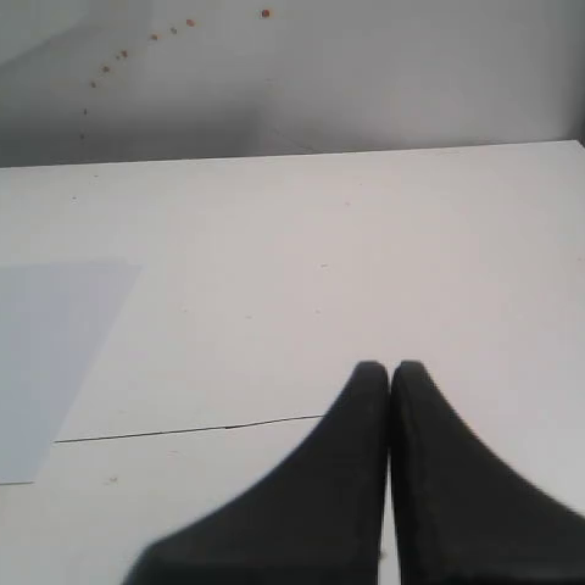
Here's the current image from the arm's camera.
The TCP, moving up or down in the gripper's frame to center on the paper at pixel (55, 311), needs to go 11 centimetres down.
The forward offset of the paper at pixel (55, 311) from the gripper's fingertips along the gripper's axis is 31 centimetres.
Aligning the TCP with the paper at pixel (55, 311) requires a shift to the left.
